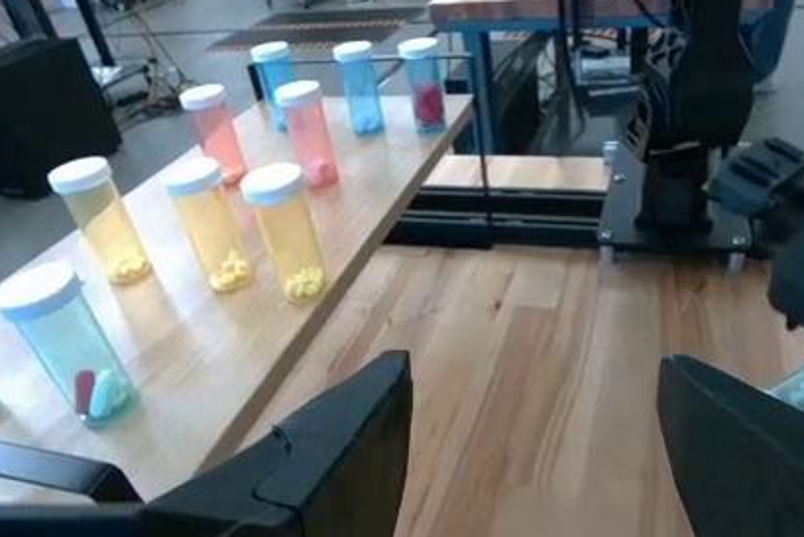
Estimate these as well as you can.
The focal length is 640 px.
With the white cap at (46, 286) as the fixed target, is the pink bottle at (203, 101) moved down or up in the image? Down.
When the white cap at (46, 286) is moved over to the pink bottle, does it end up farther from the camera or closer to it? Farther.
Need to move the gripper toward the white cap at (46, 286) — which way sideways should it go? Left.
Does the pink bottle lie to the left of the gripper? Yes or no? Yes.
